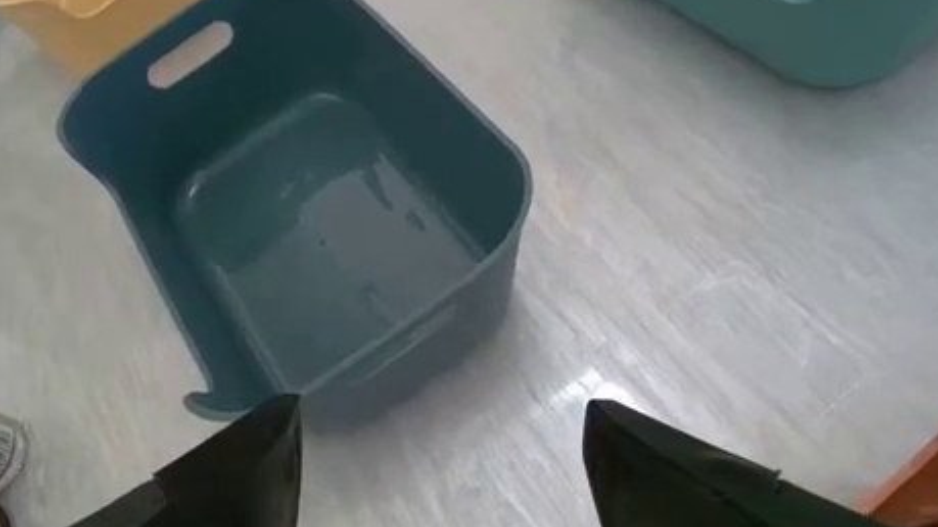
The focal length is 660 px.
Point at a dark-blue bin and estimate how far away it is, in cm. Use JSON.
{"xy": [319, 184], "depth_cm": 34.2}
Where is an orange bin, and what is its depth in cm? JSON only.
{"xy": [115, 3], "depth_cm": 37.9}
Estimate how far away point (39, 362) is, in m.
0.349
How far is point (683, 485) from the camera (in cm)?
7.7
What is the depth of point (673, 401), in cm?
25.5
